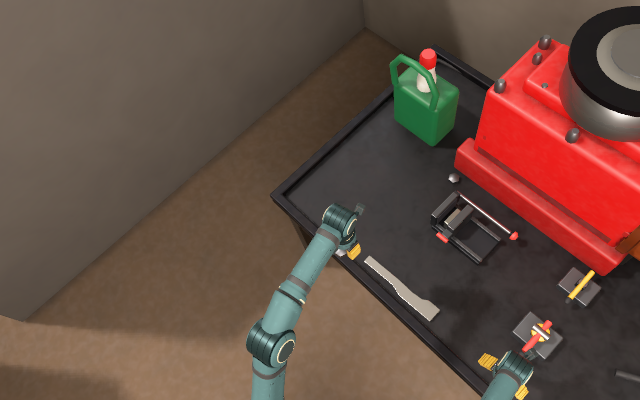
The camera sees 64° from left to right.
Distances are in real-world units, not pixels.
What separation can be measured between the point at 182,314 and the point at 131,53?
1.36 m

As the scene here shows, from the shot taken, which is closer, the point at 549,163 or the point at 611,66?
the point at 611,66

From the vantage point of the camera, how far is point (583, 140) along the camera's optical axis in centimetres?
147.2

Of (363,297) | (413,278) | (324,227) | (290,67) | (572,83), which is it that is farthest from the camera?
(290,67)

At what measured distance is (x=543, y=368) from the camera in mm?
1681

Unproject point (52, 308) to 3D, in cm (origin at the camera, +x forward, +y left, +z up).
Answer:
(288.0, 150.2, -60.9)

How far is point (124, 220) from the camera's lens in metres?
2.93

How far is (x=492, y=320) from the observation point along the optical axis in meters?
1.77

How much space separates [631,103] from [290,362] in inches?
75.14

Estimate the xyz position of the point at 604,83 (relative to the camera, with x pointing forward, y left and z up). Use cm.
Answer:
(130.2, -72.2, 29.6)

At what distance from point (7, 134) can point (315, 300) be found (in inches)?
62.77

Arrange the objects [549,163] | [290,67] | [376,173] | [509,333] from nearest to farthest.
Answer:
[549,163] < [509,333] < [376,173] < [290,67]

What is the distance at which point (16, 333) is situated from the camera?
2847 millimetres

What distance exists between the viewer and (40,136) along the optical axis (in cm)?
219.6

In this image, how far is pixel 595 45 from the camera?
135.5 centimetres

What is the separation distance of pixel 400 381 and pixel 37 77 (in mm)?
2065

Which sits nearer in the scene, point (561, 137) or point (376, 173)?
point (561, 137)

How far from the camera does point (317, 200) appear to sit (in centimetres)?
206.0

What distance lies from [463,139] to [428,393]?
3.961ft

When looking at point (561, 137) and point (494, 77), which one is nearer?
point (561, 137)

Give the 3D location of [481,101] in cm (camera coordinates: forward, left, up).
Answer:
(214.8, -67.6, 41.3)

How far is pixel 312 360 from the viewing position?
8.390 ft

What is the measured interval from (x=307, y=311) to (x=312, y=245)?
1505 mm
